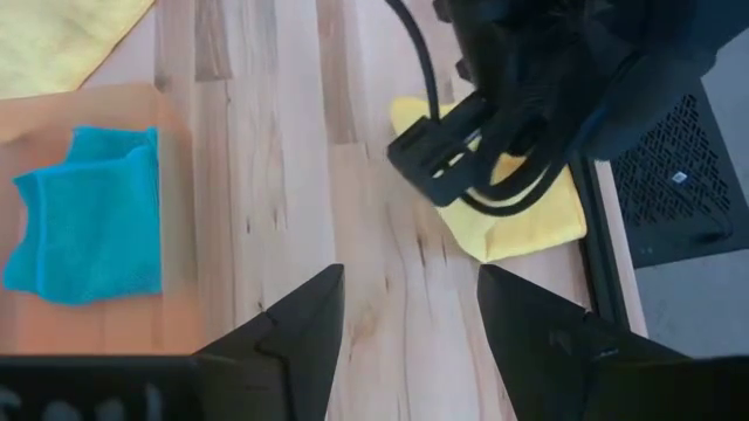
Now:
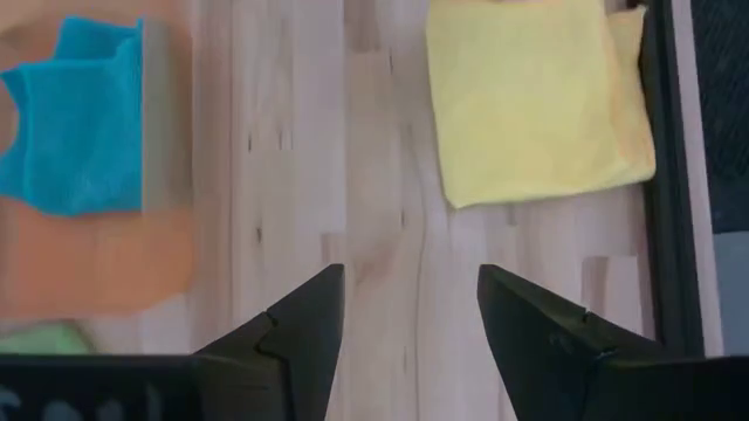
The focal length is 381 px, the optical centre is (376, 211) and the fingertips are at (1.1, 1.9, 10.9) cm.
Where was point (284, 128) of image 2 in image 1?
[279, 210]
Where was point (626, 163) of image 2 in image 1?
[566, 225]
